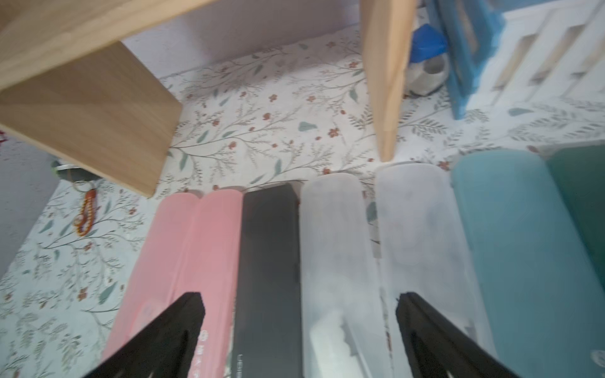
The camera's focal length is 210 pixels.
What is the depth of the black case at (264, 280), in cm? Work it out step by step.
Physical span ≈ 7.2 cm
Edges: (237, 280), (300, 280)
Apparent span = 300 − 237 = 63 px
Distance from the camera = focal length × physical span ÷ apparent span = 210 × 7.2 ÷ 63 = 24.0 cm
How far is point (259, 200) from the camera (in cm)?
27.4
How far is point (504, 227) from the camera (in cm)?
20.1
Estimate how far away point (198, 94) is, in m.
0.459
